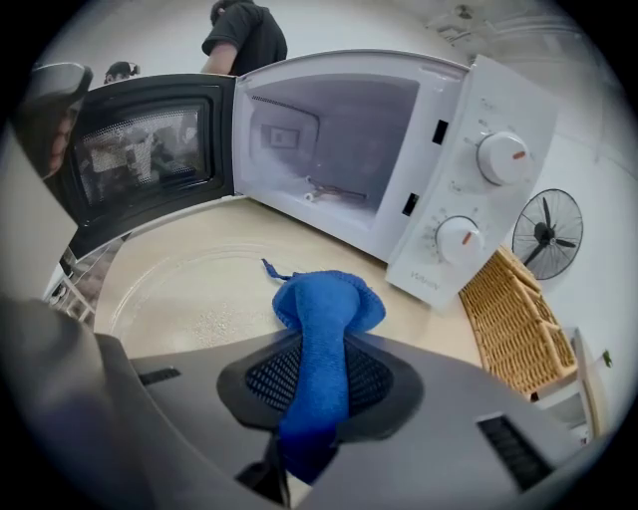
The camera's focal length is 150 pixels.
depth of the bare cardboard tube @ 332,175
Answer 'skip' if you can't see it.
skip
Point to a white microwave, then give the depth in mm. Answer 'skip' if you can't see it.
343,138, 355 mm
